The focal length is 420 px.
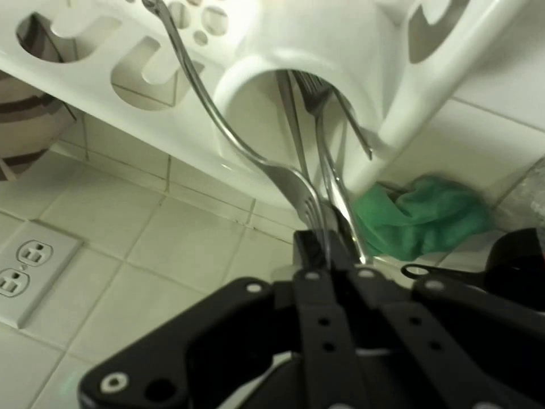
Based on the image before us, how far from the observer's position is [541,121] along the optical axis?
1.158 feet

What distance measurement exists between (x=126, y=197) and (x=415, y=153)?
338 millimetres

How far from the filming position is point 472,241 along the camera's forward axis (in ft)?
1.48

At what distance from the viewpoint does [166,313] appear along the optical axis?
431 mm

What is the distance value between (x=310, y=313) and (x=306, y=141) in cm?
24.5

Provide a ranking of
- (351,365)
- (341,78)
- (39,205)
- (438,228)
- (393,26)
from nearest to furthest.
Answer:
(351,365) → (341,78) → (393,26) → (438,228) → (39,205)

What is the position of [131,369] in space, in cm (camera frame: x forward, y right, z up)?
(8.7, -3.0, -3.5)

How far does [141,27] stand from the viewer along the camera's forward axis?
1.192ft

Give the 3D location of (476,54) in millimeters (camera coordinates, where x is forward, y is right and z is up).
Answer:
(224, 105, 78)

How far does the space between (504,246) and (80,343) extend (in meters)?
0.42

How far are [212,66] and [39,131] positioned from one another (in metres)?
0.19

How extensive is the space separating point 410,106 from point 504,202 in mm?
221

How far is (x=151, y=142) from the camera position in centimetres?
31.9

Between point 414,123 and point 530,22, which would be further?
point 530,22

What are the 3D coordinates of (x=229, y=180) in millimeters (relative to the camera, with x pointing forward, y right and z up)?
(325, -34, 19)

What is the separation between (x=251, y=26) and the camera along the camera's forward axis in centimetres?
31.4

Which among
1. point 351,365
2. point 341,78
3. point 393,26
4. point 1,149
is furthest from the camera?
point 1,149

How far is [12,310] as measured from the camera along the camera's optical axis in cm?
39.1

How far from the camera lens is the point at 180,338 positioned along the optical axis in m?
0.10

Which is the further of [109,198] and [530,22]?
[109,198]

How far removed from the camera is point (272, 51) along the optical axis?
25.7 centimetres

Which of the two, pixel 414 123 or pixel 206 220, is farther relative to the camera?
pixel 206 220

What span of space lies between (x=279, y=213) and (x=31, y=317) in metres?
0.29
